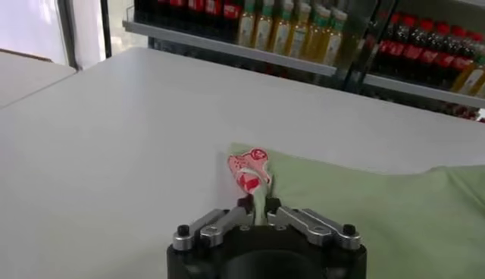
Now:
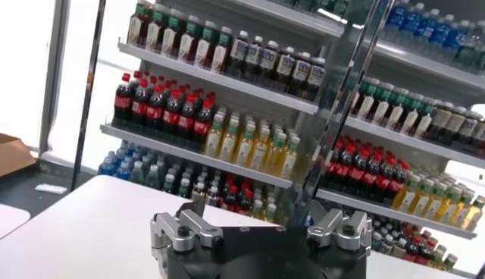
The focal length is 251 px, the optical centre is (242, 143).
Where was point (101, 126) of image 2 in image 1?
[124, 23]
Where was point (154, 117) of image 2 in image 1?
[178, 5]
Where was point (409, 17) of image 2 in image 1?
out of view
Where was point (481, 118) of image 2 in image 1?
out of view
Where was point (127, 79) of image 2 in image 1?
out of view
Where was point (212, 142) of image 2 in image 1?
[245, 28]
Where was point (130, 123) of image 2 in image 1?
[154, 16]
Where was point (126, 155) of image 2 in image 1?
hidden
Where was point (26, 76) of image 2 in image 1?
out of view
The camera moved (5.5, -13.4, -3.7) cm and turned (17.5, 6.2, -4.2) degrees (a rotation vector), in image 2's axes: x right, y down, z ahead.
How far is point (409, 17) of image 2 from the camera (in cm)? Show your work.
Same point in image 1: out of view, so can't triangulate
Depth by eye ≈ 109.3 cm
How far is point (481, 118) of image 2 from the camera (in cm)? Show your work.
Same point in image 1: out of view, so can't triangulate
Depth by eye ≈ 116.8 cm
